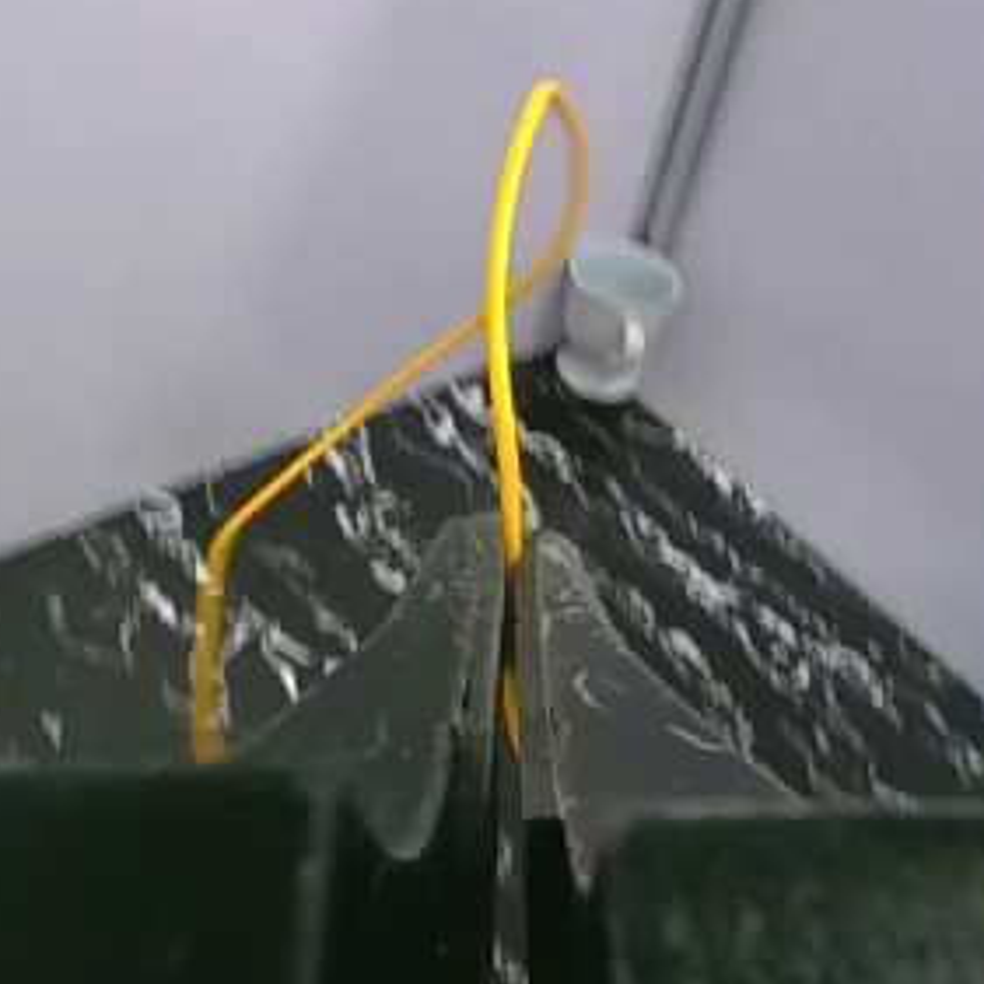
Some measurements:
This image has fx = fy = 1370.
Q: Can you estimate how long the cup near (621, 292) is in inches? Round it. Return JSON.
A: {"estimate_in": 5}
Q: What's the z-distance of the cup near (621, 292) from the camera in inches? Round it. Return JSON.
A: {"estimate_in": 41}
